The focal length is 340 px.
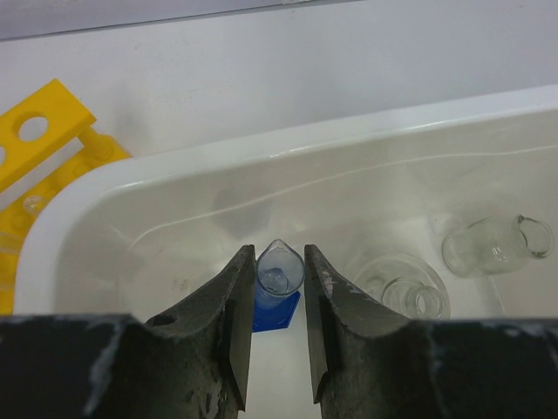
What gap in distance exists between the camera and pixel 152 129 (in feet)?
1.08

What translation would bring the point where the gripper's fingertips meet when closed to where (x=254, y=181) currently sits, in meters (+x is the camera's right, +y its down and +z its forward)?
(-0.012, -0.032, 0.008)

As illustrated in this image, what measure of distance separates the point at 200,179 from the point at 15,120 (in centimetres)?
17.5

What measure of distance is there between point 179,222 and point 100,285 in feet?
0.15

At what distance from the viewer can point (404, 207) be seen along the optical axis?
0.28 meters

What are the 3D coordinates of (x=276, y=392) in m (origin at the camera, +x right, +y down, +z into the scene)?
(-0.006, 0.148, 0.274)

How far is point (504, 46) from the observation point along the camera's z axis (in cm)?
39.6

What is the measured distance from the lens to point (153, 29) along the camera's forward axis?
36.2cm

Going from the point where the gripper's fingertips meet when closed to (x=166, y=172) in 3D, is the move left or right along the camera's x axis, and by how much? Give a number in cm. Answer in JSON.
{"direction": "left", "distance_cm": 4.5}

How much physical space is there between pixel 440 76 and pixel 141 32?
33.0 centimetres

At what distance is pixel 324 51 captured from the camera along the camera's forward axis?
1.223 feet

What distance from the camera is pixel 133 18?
366mm

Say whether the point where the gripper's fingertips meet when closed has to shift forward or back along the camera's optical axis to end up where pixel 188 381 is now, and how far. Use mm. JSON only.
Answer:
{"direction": "back", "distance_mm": 95}

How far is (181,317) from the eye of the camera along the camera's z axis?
0.08 m

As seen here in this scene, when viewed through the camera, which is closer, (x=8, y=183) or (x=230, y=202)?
(x=230, y=202)

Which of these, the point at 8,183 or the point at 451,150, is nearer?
the point at 451,150

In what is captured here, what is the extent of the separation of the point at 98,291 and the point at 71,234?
3.2cm

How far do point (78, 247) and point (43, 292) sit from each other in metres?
0.02

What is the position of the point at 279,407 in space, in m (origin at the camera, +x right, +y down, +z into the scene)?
(-0.004, 0.159, 0.271)

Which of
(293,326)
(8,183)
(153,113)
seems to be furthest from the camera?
(153,113)

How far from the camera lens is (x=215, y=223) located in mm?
196

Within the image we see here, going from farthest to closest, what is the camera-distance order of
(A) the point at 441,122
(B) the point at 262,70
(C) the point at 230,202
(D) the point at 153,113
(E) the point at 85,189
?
(B) the point at 262,70
(D) the point at 153,113
(C) the point at 230,202
(A) the point at 441,122
(E) the point at 85,189

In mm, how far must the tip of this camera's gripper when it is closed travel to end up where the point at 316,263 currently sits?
34

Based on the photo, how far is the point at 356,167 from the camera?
0.565ft

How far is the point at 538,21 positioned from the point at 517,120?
0.37m

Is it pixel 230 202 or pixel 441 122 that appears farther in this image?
pixel 230 202

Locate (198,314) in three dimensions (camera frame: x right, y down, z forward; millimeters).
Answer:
(-20, 24, 77)
